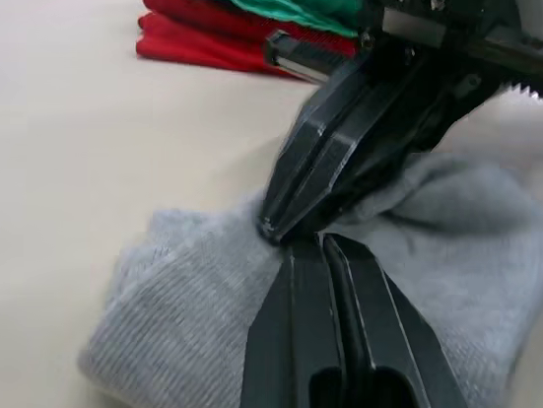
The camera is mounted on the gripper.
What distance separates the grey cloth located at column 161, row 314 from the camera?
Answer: 7.2 cm
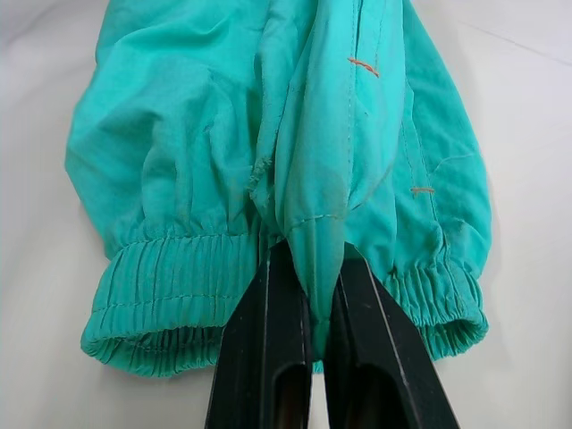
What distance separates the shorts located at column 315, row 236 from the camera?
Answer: 6.8 cm
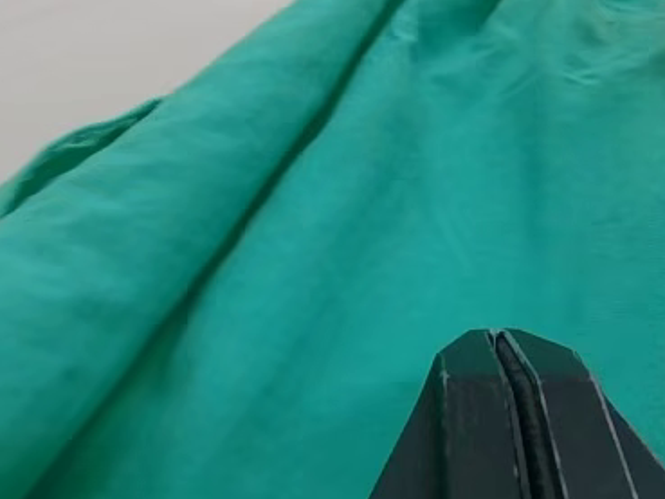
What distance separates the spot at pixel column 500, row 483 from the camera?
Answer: 6.0 cm
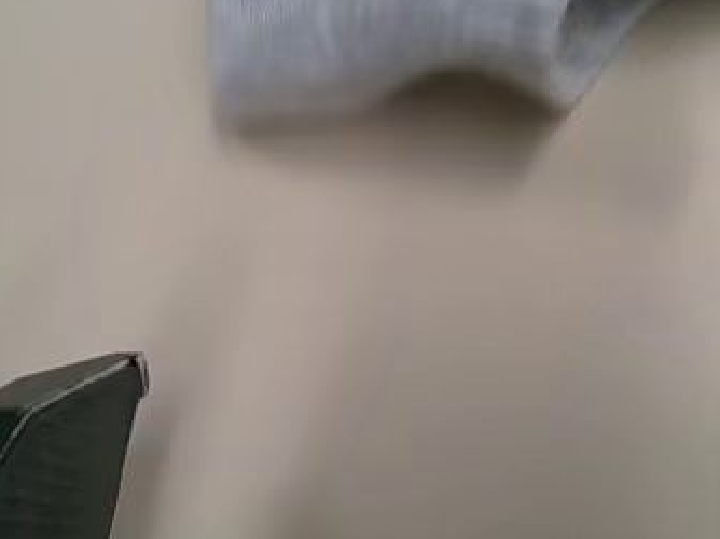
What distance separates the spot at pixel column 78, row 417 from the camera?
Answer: 8.5 cm
